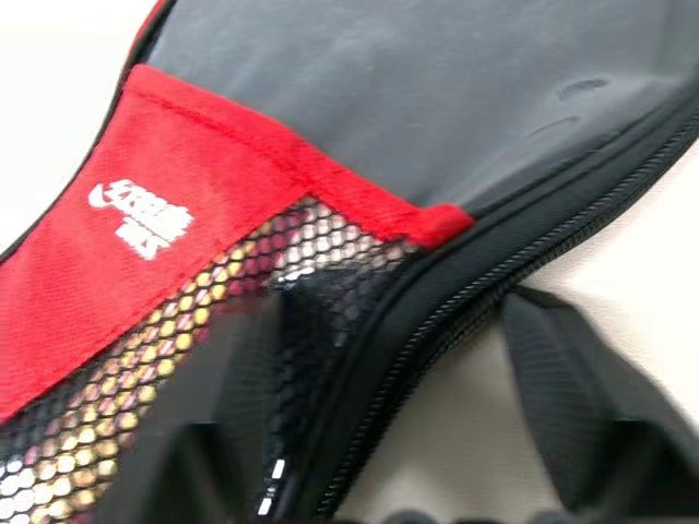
Estimate how far from the lens pixel 557,478 is. roughly 0.073 m
Give me the depth of pixel 561,474. roughly 0.071 m
How far back from the lens is pixel 259,59? roughly 0.130 m
Does pixel 259,23 fall at a range of less than 0.3 m from the camera? Write 1 for yes and 0 for no. 1
What is the direct line distance between pixel 561,474 and pixel 557,478? roughly 0.002 m
